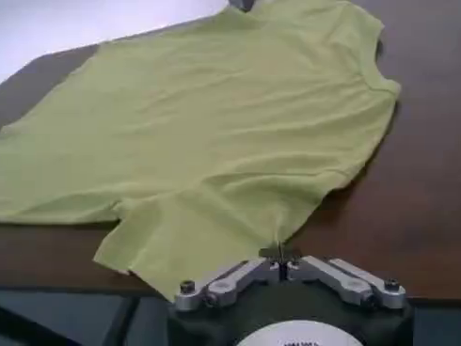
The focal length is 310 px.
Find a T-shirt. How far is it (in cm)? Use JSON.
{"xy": [194, 139], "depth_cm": 35.8}
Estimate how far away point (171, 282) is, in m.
0.23
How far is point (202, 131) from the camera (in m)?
0.37
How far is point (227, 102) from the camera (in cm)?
39.8
